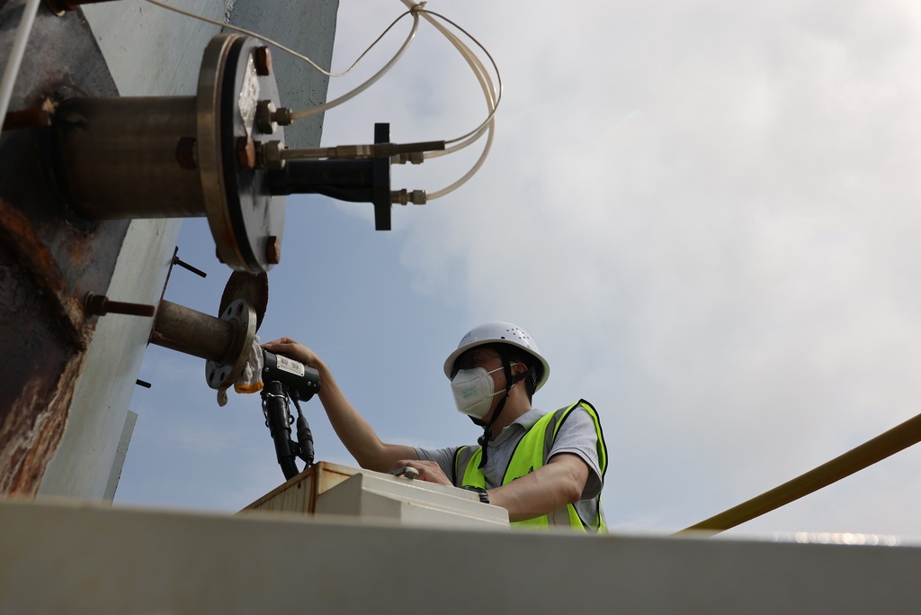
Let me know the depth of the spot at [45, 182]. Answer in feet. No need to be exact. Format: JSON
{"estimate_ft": 5}

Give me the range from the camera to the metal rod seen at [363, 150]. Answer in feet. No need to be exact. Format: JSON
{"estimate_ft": 5}

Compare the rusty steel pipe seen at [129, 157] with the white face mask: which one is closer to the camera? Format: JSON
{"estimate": "rusty steel pipe"}

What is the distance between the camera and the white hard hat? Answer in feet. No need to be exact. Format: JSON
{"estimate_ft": 11}

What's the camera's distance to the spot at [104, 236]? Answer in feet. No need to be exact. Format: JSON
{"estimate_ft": 6}

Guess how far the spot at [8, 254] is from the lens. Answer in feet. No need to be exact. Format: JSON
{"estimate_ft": 5}

